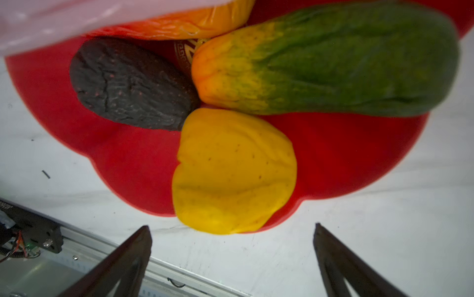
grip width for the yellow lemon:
6.0 cm
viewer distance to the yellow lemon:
7.7 cm
